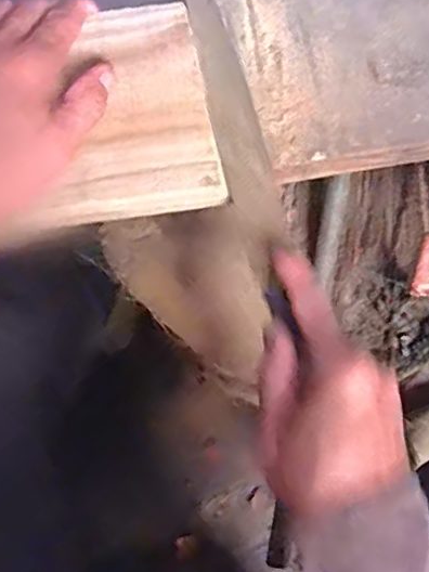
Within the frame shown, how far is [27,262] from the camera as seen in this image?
0.681 meters

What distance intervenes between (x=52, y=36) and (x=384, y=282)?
0.340 metres

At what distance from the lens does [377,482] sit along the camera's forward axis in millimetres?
290

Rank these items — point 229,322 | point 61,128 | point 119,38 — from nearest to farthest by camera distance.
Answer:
point 61,128
point 119,38
point 229,322

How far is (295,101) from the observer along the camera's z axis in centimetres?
42.9

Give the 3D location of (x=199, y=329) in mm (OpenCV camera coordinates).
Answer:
(-12, 37, 536)

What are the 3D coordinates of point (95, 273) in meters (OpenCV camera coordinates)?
(-0.133, -0.015, 0.718)

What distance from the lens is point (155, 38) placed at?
40.9cm

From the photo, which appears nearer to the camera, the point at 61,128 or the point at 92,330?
the point at 61,128

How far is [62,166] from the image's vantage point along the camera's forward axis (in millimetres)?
374

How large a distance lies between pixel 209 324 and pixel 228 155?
0.185m

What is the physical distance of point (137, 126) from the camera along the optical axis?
1.294 ft

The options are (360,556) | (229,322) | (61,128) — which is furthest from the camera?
(229,322)

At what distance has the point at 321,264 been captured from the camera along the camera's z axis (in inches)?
22.88

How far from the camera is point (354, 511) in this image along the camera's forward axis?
0.282m

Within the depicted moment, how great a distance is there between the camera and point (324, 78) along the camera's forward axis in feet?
1.417

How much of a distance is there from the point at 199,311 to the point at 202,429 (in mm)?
372

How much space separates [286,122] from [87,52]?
0.452ft

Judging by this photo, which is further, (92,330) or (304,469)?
(92,330)

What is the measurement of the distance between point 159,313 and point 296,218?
17.9 cm

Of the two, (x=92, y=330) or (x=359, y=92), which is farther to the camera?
(x=92, y=330)

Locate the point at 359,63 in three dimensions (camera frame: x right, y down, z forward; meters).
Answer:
(0.104, -0.160, 0.435)

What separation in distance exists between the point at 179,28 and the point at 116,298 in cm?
38.7
